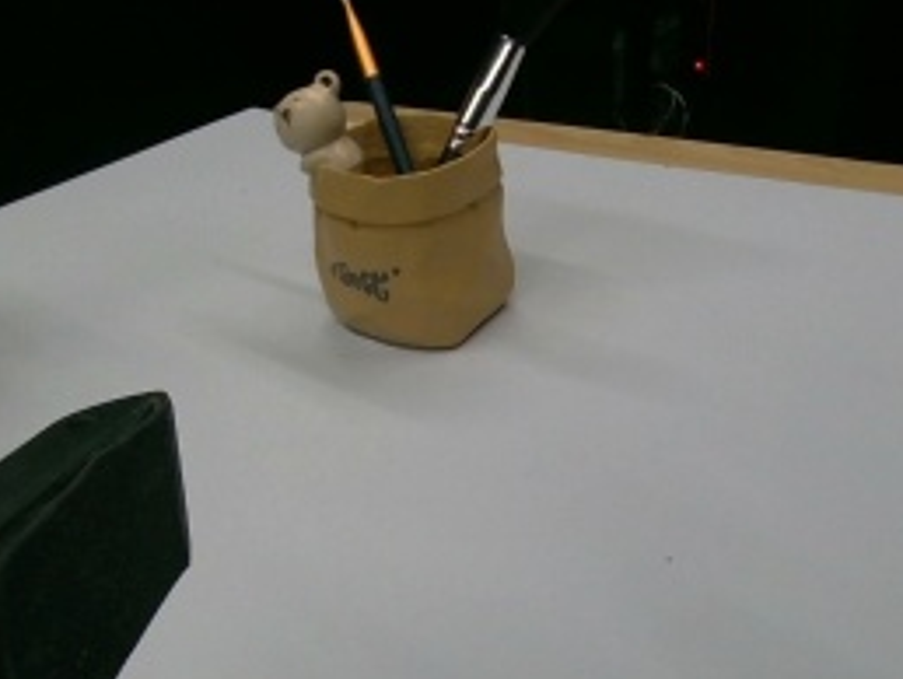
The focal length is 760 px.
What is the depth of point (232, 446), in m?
0.28
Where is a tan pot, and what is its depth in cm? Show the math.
Location: (411, 239)
Edge pixels: (315, 238), (503, 228)
Apparent size = √((503 - 315)² + (238 - 228)²) = 188 px
Physical size ≈ 7.7 cm
Distance from the camera = focal length · physical size / apparent size = 760 · 7.7 / 188 = 31.1 cm
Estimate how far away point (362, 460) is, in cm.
26.6
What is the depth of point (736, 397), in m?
0.27
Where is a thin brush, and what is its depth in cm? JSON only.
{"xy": [530, 12], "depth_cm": 28.0}
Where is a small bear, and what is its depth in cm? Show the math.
Location: (309, 113)
Edge pixels: (281, 135), (345, 117)
Apparent size = √((345 - 281)² + (135 - 117)²) = 66 px
Physical size ≈ 2.5 cm
Distance from the camera = focal length · physical size / apparent size = 760 · 2.5 / 66 = 28.8 cm
